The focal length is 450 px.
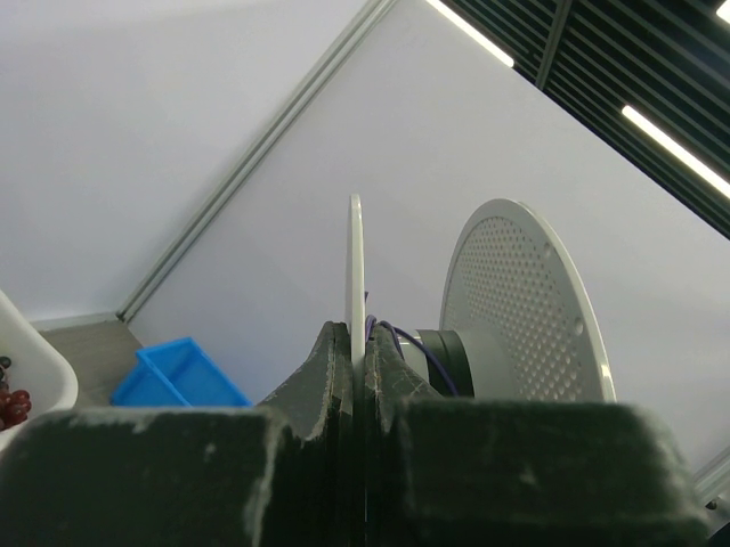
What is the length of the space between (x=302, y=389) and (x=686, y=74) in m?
3.035

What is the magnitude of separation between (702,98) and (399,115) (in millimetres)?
2500

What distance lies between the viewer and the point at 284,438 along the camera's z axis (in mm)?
40

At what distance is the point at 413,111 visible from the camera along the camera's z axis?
2.883 feet

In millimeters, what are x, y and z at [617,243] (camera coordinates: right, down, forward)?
(453, -59, 801)

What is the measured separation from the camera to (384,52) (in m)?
0.890

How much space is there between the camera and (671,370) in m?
0.786

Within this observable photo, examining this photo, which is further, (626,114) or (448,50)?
(626,114)

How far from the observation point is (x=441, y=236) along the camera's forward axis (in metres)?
0.869

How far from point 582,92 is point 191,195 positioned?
335.5 cm

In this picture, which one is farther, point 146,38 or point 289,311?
point 289,311

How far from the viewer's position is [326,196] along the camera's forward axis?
3.018ft

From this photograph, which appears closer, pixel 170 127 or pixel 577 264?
pixel 170 127

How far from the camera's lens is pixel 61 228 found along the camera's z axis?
706mm

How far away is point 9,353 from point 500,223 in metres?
0.672

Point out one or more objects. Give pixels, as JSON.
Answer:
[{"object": "thin purple cable", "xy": [431, 359]}]

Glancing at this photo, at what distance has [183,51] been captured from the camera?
646mm

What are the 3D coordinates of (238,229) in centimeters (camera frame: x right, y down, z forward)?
(-27.4, -10.0, 96.4)
